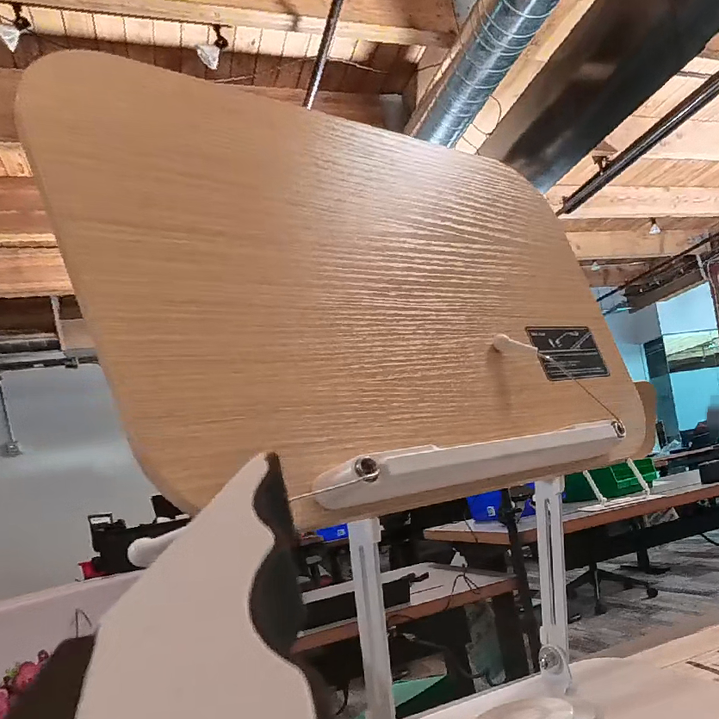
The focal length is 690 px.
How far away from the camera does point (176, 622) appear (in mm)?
91

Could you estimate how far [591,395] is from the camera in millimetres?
449

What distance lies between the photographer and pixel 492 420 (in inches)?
15.35

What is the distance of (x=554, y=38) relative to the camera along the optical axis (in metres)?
3.604

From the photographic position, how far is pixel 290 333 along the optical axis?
35.4 cm

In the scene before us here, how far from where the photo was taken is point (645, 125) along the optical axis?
5128mm
